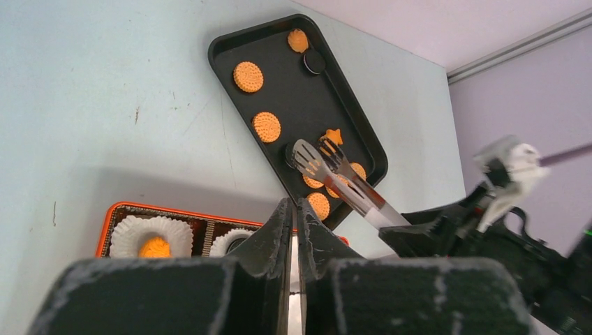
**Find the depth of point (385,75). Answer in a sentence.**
In camera coordinates, point (385,75) has a depth of 26.8 in.

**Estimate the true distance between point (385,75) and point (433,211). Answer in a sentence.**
A straight line from point (385,75) to point (433,211) would be 16.7 in long.

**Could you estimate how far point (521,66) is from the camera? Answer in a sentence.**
The distance between the lens and point (521,66) is 29.4 in.

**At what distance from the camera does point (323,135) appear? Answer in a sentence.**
Point (323,135) sits 21.3 in from the camera.

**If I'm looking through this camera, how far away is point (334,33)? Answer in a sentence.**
The estimated depth of point (334,33) from the camera is 24.0 in.

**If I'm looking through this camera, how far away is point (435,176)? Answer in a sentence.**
The estimated depth of point (435,176) from the camera is 28.5 in.

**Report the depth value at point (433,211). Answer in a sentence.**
From the viewpoint of this photo, point (433,211) is 13.8 in away.

